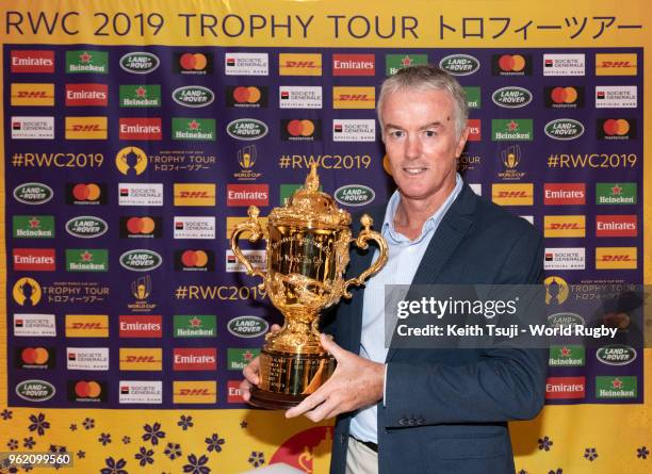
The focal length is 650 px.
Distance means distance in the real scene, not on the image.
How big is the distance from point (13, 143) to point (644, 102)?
2.67 metres

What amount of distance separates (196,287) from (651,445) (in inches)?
80.1

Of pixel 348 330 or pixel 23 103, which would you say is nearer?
pixel 348 330

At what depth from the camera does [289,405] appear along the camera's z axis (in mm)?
1418

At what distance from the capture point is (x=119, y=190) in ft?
8.98

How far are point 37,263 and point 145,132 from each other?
72 centimetres

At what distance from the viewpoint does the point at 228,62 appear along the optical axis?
271 cm

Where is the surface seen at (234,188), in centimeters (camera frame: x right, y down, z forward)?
(-38, -21, 273)

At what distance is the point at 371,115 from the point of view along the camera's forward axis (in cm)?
273

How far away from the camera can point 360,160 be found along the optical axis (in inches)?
108

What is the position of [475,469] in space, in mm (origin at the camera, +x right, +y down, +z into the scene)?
(322, 500, 1395)

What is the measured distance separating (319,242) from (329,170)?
126cm

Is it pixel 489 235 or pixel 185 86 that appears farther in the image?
pixel 185 86

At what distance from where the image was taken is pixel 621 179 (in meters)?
2.74

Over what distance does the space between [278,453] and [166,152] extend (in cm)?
136

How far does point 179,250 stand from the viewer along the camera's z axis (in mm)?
2742

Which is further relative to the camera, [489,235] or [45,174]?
[45,174]

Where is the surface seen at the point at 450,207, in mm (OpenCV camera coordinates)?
(295, -71, 1539)

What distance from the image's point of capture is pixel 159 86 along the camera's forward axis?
107 inches

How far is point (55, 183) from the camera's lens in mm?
2750

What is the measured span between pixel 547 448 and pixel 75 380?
2023 millimetres
